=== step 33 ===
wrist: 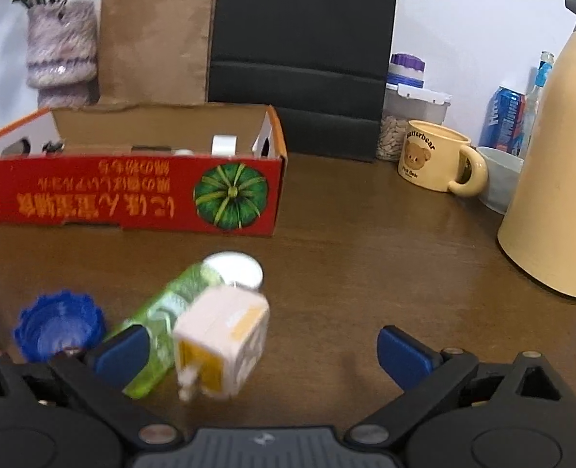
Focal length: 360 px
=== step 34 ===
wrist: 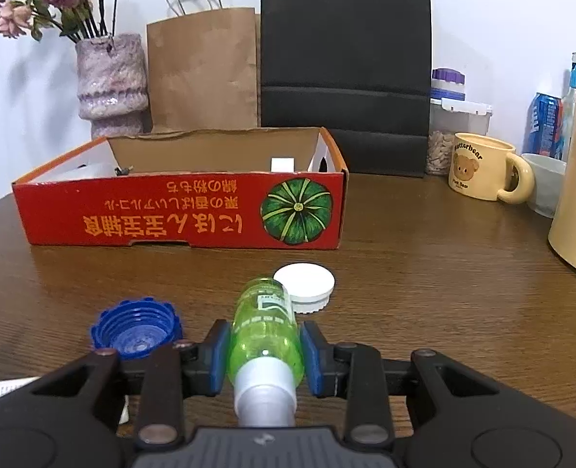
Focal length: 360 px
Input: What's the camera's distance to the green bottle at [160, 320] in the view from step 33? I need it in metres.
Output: about 0.168m
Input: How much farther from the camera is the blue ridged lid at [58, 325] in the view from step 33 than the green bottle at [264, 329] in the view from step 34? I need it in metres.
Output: 0.054m
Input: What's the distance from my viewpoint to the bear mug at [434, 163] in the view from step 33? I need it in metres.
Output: about 0.452m
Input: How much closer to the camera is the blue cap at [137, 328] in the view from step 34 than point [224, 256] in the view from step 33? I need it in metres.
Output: 0.047m
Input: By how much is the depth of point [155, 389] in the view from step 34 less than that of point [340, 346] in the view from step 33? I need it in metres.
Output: 0.142m
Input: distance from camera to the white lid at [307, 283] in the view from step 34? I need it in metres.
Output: about 0.242m
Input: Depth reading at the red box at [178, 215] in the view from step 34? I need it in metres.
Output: about 0.302m
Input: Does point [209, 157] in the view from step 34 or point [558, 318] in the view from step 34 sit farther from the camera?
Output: point [209, 157] in the view from step 34
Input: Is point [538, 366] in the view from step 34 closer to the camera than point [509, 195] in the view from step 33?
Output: yes
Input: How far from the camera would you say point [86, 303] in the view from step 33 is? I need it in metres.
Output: about 0.181m
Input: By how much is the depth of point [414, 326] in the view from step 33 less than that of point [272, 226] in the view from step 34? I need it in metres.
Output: 0.074m
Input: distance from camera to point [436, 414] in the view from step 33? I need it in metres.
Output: about 0.066m
